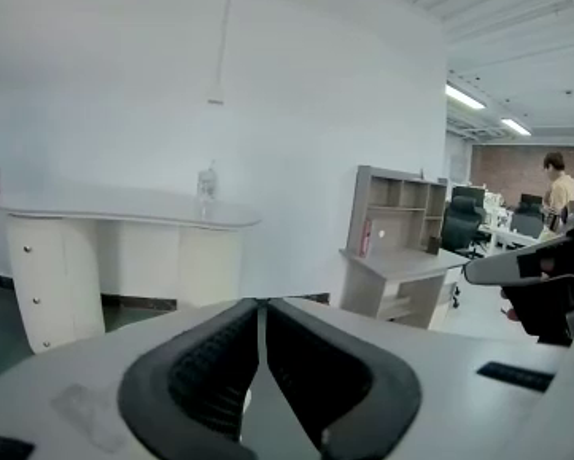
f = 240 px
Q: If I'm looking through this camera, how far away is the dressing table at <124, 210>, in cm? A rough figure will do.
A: 73 centimetres
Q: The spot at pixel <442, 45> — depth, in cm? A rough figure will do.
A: 159 centimetres
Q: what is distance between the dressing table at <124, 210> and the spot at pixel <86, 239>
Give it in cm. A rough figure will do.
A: 26 centimetres
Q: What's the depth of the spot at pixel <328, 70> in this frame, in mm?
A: 1296 millimetres
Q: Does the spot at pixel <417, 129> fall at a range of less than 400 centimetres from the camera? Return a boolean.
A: true
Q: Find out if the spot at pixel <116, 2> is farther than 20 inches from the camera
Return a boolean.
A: true
